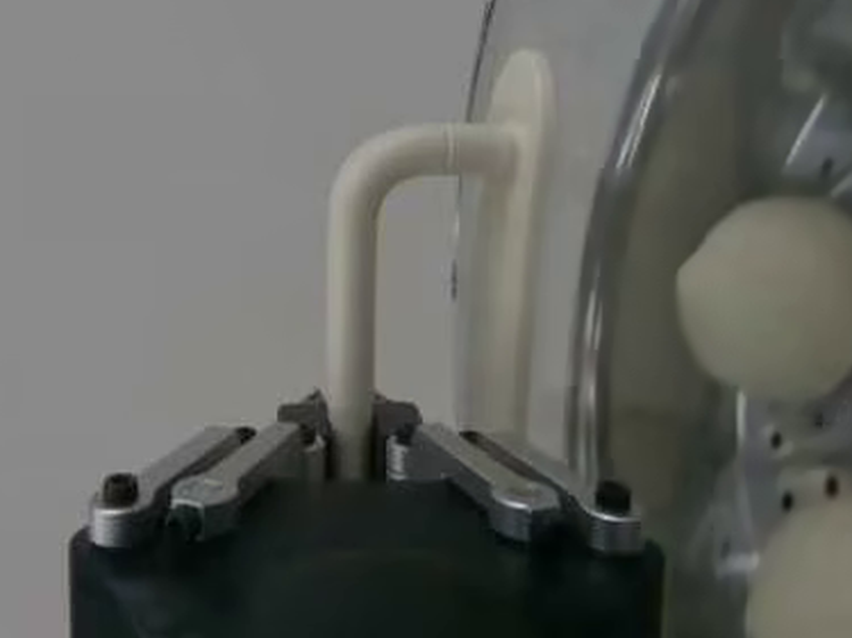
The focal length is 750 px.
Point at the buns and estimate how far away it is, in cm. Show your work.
Pixel: (778, 296)
Endpoints: (718, 378), (846, 216)
Apparent size = √((846 − 718)² + (378 − 216)²) = 206 px
Actual size ≈ 7.0 cm
Depth = focal length × actual size ÷ apparent size = 750 × 7.0 ÷ 206 = 25.5 cm
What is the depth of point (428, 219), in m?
0.541
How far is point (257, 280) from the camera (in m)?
0.551
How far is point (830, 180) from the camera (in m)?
0.262
